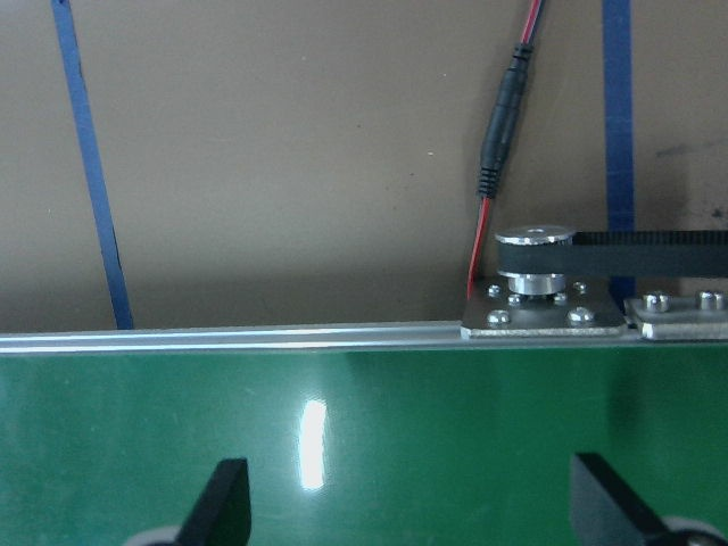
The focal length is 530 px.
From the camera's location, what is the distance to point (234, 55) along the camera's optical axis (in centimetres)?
23.3

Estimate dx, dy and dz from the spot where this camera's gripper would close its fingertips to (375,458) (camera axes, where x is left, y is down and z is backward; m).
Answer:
(0.009, 0.005, -0.020)

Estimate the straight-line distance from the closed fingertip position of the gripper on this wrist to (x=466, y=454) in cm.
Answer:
2.4

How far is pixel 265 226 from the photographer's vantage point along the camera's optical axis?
9.74 inches

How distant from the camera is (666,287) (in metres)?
0.207

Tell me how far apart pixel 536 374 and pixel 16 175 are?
276 millimetres

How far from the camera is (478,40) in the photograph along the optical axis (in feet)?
0.684

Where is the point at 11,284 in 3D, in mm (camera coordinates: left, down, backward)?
(200, 9, -291)

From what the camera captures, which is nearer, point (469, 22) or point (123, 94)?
point (469, 22)

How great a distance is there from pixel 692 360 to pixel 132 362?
185mm

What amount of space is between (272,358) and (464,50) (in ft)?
0.464

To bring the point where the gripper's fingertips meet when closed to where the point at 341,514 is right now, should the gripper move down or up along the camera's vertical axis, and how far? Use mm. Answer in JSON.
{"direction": "down", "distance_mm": 28}

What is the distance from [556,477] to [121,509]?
17.0 cm

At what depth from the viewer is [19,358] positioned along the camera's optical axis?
20.9 cm

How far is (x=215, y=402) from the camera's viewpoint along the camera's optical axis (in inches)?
7.49

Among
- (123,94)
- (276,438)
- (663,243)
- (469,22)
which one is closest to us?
(663,243)

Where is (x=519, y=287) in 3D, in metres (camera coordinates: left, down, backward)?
(-0.052, 0.006, -0.183)

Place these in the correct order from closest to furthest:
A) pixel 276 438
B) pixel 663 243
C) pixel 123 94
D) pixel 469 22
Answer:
1. pixel 663 243
2. pixel 276 438
3. pixel 469 22
4. pixel 123 94

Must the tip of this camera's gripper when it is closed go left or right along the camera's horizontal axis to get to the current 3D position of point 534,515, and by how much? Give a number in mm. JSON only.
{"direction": "right", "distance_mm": 42}

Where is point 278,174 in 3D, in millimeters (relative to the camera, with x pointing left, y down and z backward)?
(42, -43, -240)

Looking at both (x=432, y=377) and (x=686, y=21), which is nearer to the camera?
(x=432, y=377)

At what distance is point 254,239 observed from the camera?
0.820ft

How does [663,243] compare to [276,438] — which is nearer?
[663,243]

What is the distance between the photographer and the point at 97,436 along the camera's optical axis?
0.682 feet

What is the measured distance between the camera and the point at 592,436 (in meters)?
0.160
